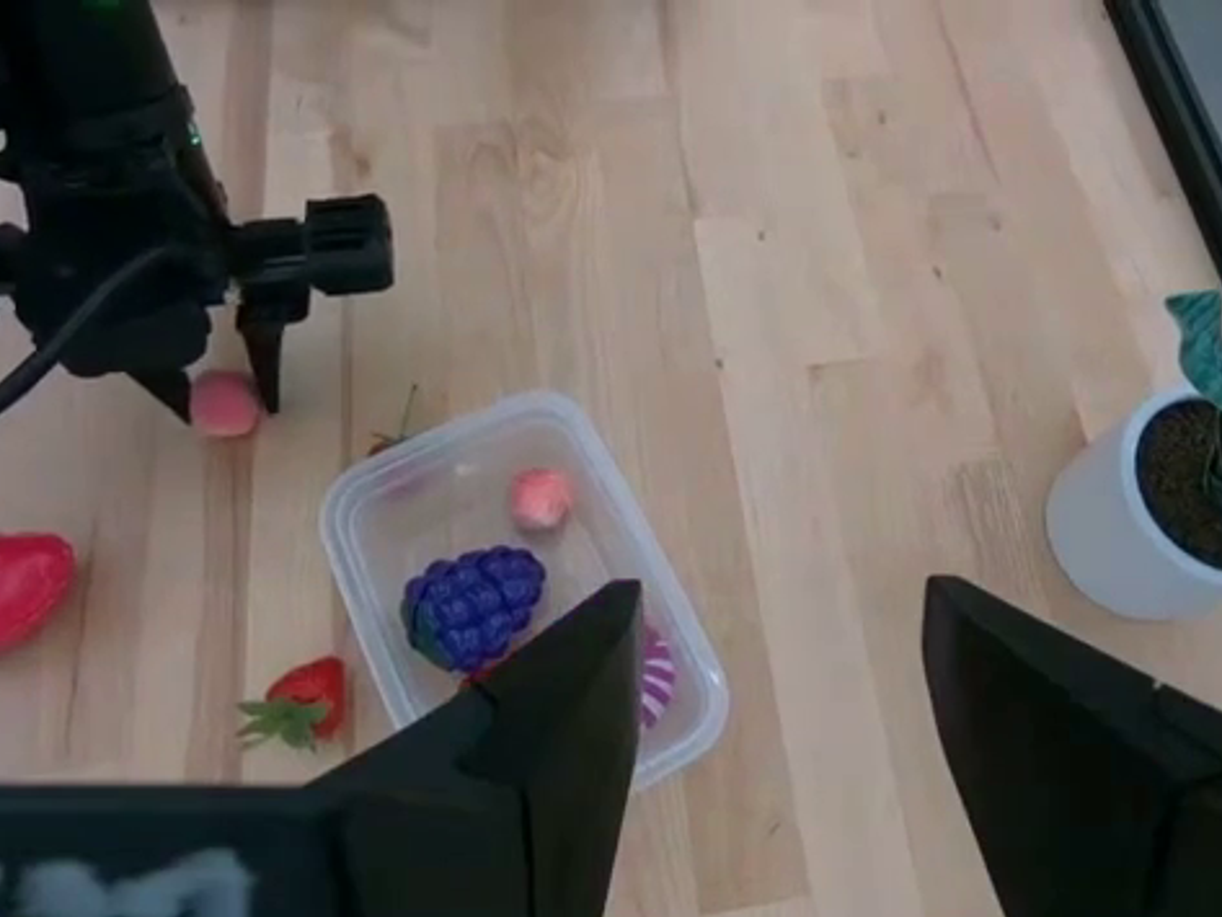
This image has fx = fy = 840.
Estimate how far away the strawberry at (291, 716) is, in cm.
34.7
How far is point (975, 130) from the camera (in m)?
0.511
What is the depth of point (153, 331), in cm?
29.4
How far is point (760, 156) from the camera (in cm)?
49.2
